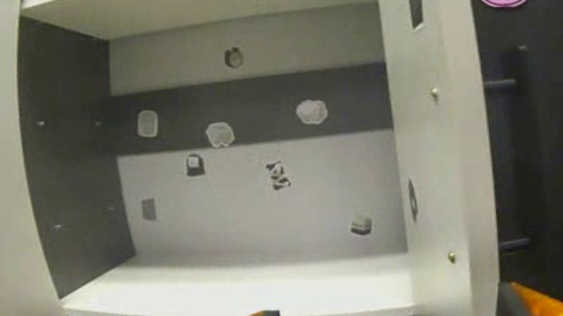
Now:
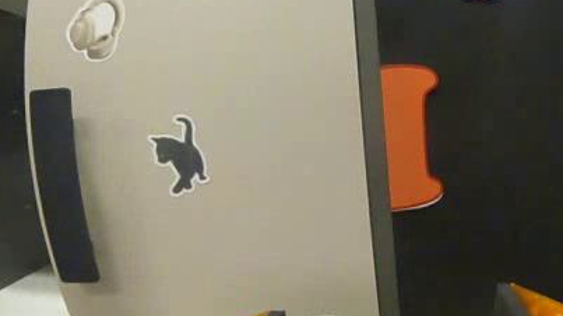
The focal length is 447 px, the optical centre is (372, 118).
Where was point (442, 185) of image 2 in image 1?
hidden
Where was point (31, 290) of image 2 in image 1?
[120, 280]
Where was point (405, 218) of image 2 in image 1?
hidden
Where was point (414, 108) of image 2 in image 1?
hidden
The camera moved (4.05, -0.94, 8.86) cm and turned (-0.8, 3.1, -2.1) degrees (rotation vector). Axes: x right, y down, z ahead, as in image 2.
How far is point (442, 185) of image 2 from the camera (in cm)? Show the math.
Same point in image 1: hidden, so can't triangulate
Estimated depth ≈ 95.8 cm
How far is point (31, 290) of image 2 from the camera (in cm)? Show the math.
Same point in image 1: (120, 280)
Lens distortion: too large to triangulate
Estimated depth ≈ 45.7 cm
